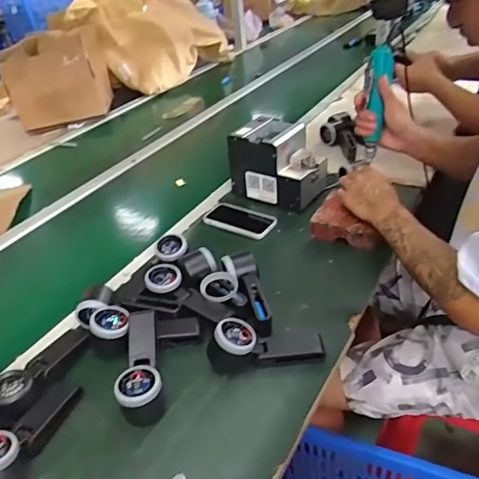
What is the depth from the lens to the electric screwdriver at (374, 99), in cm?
84.3
